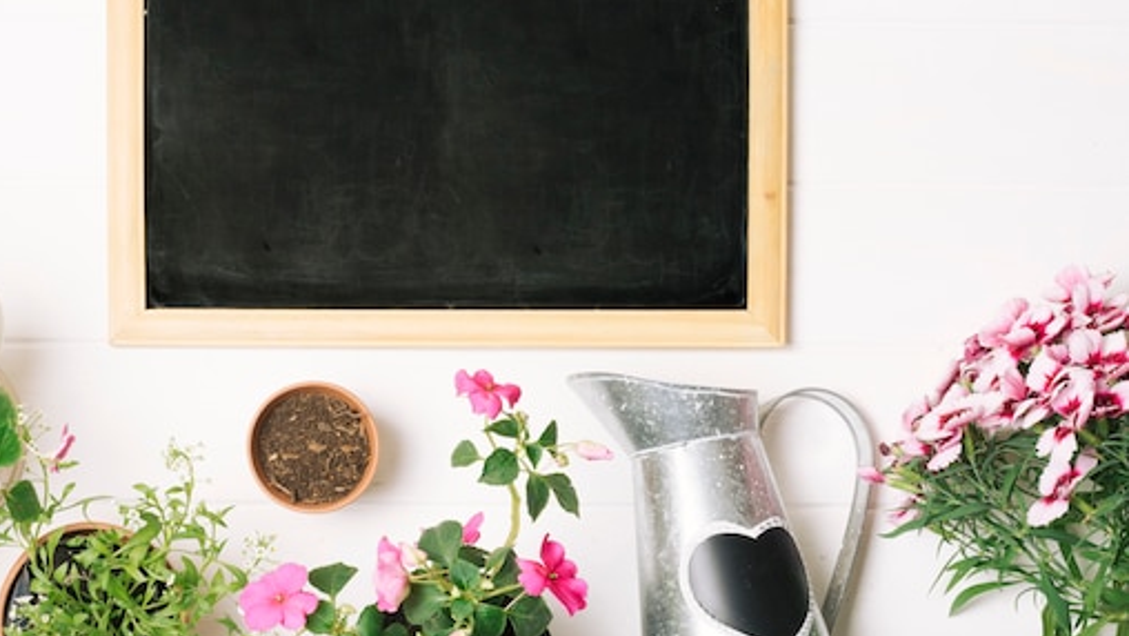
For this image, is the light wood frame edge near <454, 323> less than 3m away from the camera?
Yes

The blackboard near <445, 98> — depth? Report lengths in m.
1.154m

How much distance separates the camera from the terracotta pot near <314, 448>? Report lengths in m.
1.122m

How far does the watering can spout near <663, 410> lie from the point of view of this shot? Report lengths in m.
1.087m

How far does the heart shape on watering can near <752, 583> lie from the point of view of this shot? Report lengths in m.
1.059m

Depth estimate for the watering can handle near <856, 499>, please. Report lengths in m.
1.139m

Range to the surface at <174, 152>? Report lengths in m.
1.154m

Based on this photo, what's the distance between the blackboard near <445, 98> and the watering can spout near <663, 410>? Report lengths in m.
0.224m

